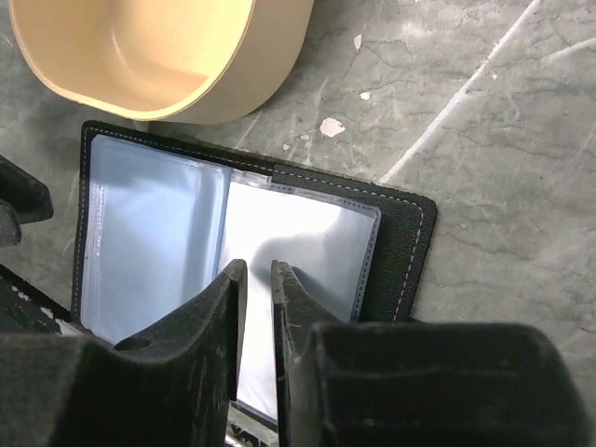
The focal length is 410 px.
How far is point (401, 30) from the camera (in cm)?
12.6
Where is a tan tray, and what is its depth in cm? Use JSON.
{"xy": [183, 60], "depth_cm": 16.4}
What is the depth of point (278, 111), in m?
0.15
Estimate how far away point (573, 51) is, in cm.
10.8
